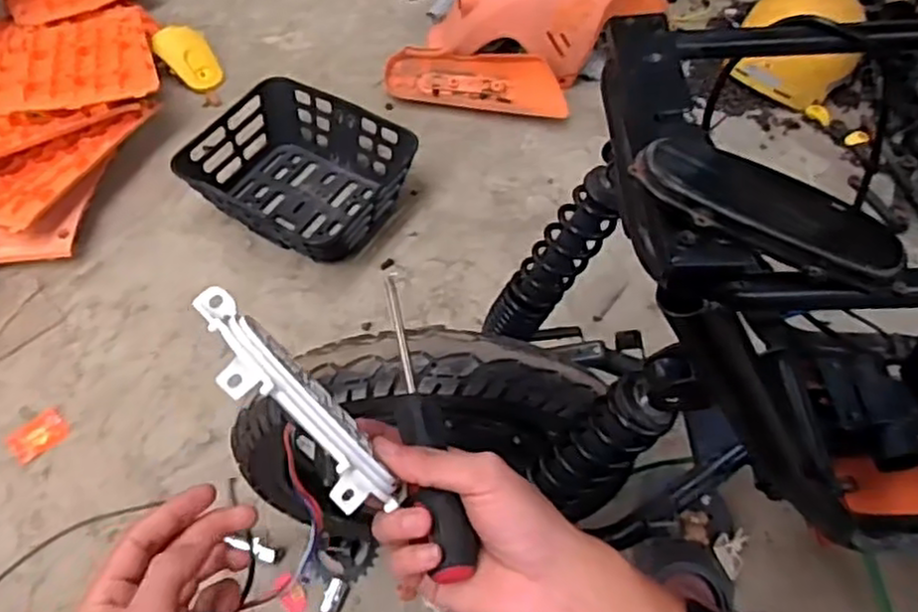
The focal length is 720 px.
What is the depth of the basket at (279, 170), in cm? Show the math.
Edges: (210, 123), (393, 214)
Real size ≈ 33.5 cm
Apparent size = √((393 − 210)² + (214 − 123)²) = 204 px
Depth = focal length × real size / apparent size = 720 × 33.5 / 204 = 118.2 cm
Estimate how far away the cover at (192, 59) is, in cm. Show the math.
Edges: (161, 27), (217, 89)
Real size ≈ 16.3 cm
Apparent size = √((217 − 161)² + (89 − 27)²) = 84 px
Depth = focal length × real size / apparent size = 720 × 16.3 / 84 = 139.7 cm
